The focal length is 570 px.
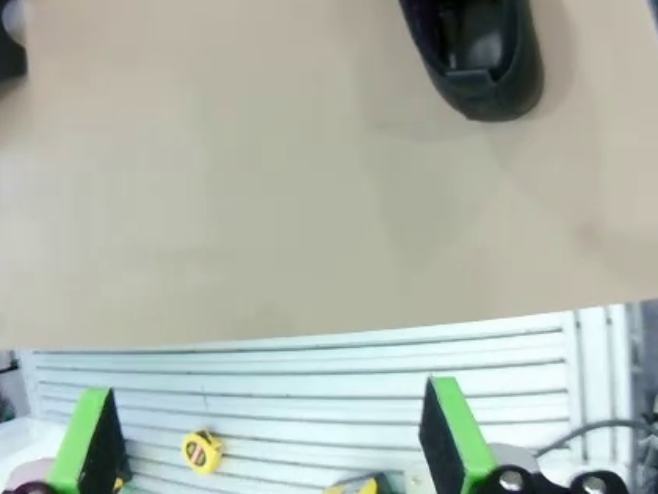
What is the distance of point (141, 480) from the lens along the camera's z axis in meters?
0.863

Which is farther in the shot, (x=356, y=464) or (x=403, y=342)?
(x=356, y=464)

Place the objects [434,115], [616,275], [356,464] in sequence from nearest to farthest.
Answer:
[616,275] → [434,115] → [356,464]

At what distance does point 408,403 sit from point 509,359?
126 mm

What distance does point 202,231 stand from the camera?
0.529 metres

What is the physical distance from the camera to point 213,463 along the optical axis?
735mm

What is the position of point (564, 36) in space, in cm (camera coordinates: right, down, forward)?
(16.2, -13.8, 34.4)

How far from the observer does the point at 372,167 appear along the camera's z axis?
432 mm

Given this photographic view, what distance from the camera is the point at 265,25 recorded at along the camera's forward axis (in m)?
0.462

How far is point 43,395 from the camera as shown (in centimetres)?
99.5

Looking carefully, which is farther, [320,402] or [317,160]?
[320,402]

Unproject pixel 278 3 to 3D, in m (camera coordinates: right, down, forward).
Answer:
(-0.040, -0.206, 0.452)

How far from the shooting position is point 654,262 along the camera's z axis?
33.6cm

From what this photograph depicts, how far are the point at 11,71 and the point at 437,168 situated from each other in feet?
1.849

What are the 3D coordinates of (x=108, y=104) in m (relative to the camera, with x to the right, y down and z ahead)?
(-0.238, -0.157, 0.577)

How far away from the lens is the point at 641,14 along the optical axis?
0.315m

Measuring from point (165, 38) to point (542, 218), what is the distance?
1.277 feet

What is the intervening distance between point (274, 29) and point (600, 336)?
400 millimetres

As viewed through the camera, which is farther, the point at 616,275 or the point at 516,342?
the point at 516,342

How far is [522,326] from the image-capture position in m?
0.523

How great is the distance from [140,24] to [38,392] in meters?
0.798

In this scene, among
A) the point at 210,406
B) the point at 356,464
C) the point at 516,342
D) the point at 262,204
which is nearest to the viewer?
the point at 262,204

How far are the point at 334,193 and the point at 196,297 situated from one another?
186mm
